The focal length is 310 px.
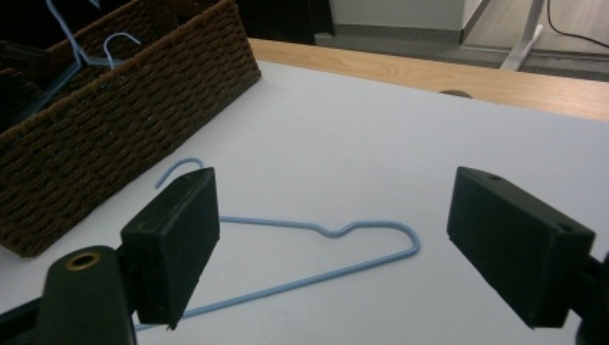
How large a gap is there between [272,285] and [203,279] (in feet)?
0.213

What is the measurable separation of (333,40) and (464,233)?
6.687ft

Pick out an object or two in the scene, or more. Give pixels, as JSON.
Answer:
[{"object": "hanger", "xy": [374, 263]}]

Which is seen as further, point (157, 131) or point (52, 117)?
point (157, 131)

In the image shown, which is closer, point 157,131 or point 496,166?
point 496,166

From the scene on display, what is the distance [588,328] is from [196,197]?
9.2 centimetres

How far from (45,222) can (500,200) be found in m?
0.416

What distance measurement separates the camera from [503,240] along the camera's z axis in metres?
0.078

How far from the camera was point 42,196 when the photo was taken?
0.322 metres

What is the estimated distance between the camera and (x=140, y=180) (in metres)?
0.386

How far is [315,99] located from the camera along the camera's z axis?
0.418m

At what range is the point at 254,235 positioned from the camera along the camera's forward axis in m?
0.293

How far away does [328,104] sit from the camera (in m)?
0.405

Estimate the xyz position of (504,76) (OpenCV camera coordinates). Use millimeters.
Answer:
(256, -121, 395)

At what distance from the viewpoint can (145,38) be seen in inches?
22.54

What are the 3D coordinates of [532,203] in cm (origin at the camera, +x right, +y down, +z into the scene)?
(5.6, 0.8, 7.5)

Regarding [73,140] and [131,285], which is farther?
[73,140]

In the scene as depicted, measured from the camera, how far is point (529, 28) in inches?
55.18
